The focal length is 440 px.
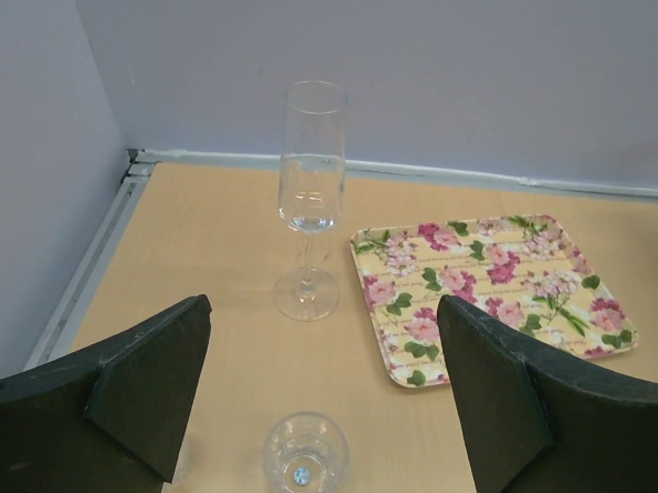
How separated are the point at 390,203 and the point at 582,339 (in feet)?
0.957

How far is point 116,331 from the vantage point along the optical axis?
454 millimetres

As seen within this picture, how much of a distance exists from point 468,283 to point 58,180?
0.499m

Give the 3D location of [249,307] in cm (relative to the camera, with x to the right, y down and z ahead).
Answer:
(-8.8, 6.7, 48.2)

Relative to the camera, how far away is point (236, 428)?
39.4cm

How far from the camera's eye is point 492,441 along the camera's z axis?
0.098m

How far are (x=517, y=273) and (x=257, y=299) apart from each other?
1.047ft

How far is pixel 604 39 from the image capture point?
1.726ft

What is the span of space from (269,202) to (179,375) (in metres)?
0.488

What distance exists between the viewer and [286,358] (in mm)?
443

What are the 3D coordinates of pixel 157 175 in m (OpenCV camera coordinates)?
(-0.243, -0.100, 0.624)

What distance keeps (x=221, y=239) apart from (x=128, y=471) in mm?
466

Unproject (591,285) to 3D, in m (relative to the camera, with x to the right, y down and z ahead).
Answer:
(0.326, 0.049, 0.525)

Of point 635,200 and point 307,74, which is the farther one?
point 635,200

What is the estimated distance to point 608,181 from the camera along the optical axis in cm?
68.0

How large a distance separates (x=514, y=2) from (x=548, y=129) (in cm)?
19.3

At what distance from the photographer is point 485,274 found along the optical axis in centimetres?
52.9

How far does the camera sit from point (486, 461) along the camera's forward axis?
0.103 m

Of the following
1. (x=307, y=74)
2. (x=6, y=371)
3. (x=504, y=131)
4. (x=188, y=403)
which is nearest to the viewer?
(x=188, y=403)

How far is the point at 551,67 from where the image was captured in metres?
0.555

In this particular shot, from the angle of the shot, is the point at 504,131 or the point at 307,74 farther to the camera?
the point at 504,131

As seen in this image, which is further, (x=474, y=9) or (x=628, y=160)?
(x=628, y=160)

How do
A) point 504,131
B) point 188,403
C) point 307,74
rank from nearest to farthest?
point 188,403 < point 307,74 < point 504,131
